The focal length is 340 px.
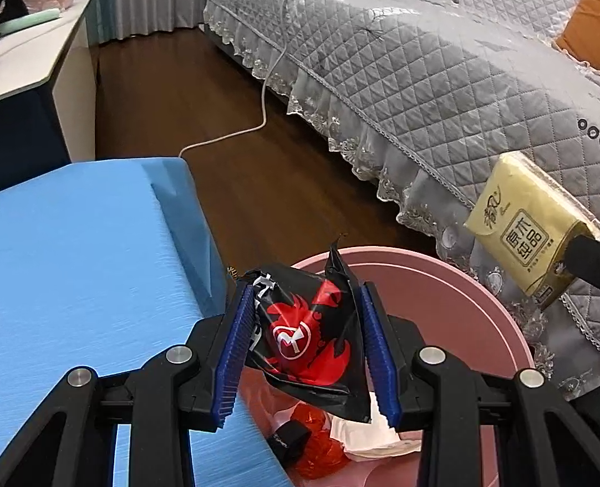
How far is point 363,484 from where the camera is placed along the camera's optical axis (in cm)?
38.0

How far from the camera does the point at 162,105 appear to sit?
1.035 m

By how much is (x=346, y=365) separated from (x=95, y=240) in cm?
21.5

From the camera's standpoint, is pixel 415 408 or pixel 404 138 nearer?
pixel 415 408

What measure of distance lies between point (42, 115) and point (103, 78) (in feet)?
4.235

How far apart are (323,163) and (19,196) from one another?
0.726 metres

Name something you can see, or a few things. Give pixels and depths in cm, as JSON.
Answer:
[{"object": "pink bin", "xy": [496, 338], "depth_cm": 26.5}]

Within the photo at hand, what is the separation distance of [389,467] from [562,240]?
0.401 metres

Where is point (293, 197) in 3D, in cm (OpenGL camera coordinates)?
(-1.6, 10.4, -77.2)

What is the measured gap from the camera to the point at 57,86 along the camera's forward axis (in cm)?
26.1

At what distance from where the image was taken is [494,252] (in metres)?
0.165

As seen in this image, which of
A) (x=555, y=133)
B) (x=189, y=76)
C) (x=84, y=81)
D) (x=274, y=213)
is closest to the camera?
(x=555, y=133)

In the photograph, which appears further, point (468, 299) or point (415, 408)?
point (468, 299)

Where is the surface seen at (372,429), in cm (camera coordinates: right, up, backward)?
(8.6, -23.2, -37.0)

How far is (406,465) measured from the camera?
36.4 centimetres

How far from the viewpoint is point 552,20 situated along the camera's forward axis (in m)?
0.648

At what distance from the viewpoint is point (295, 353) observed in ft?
0.368

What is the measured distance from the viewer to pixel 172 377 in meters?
0.070
